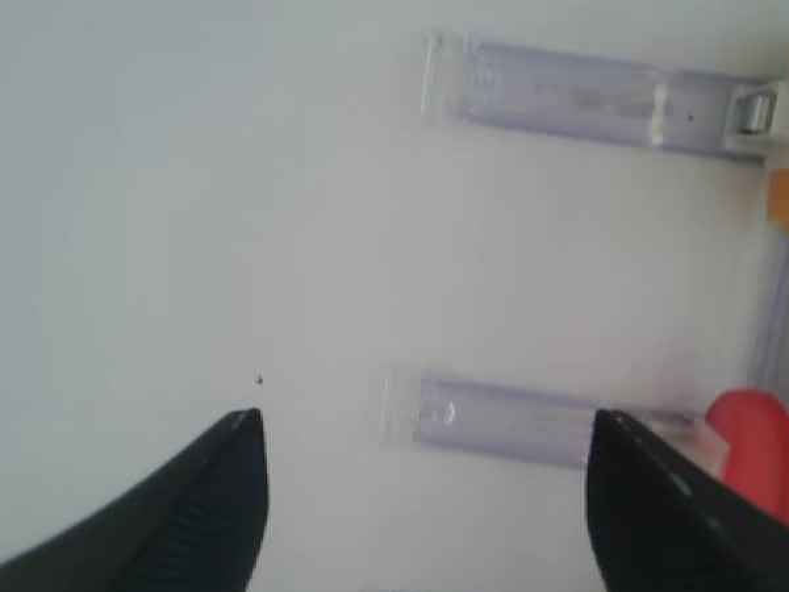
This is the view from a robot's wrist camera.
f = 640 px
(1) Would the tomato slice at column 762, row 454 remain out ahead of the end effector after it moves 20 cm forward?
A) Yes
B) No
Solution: B
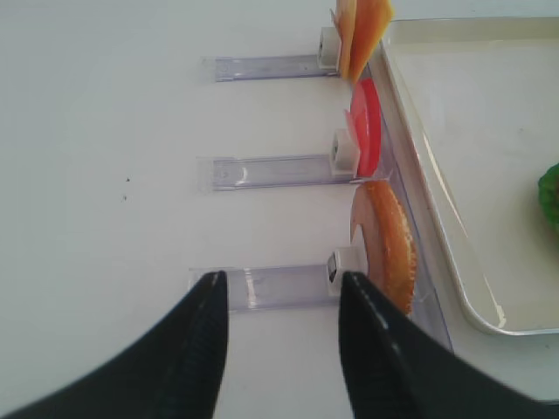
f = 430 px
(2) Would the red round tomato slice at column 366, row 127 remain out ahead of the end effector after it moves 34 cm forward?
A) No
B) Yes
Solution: A
